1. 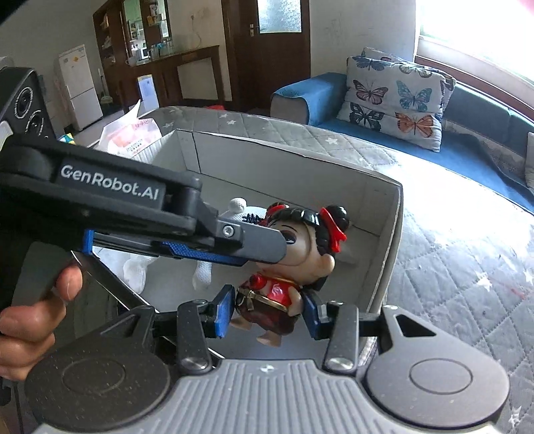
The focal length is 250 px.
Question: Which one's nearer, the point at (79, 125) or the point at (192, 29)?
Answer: The point at (192, 29) is closer.

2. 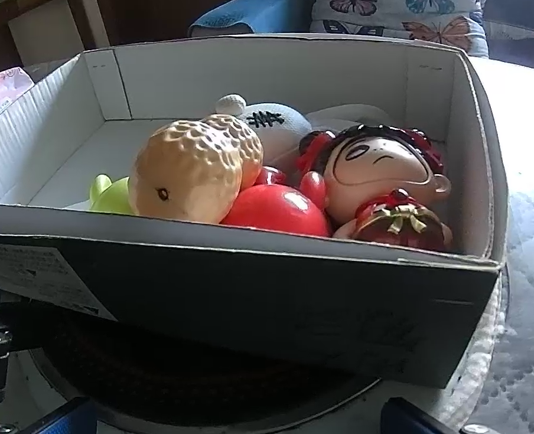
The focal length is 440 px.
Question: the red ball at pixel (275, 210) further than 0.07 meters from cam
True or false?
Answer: true

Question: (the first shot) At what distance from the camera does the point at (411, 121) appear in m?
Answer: That's 0.85 meters.

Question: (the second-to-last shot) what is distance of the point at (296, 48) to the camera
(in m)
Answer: The camera is 1.63 meters from the point at (296, 48).

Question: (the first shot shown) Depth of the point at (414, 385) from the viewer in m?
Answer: 0.05 meters, roughly.

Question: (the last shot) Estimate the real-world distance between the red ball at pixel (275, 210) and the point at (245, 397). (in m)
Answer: roughly 0.07 meters

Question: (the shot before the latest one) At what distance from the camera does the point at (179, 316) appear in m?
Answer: Roughly 0.08 meters from the viewpoint.

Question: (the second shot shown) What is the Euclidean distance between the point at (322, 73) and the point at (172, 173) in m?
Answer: Roughly 0.16 meters.

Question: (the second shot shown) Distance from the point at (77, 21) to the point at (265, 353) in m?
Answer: It comes to 2.60 meters.

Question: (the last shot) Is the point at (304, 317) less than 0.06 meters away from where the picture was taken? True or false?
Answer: false

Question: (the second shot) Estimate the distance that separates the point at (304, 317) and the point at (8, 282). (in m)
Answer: ~0.15 meters

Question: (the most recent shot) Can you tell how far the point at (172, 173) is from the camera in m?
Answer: The depth is 0.15 meters.

